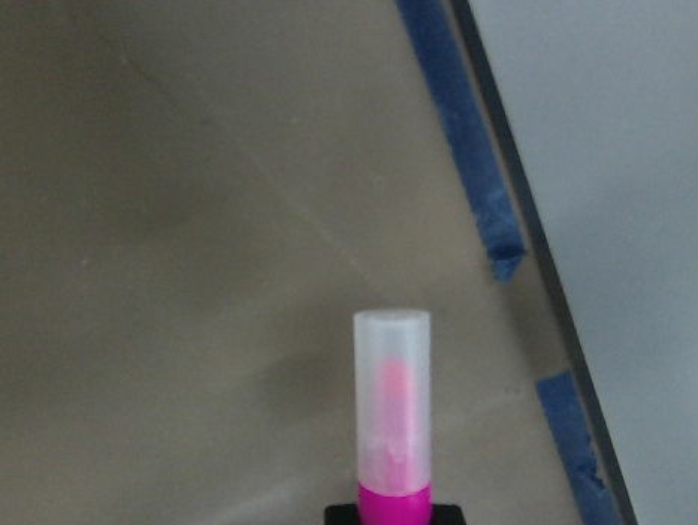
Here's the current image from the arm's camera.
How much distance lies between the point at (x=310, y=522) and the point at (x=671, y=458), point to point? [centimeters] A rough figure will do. 10
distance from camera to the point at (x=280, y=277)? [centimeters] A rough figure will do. 17
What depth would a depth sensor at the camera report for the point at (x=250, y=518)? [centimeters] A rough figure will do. 18
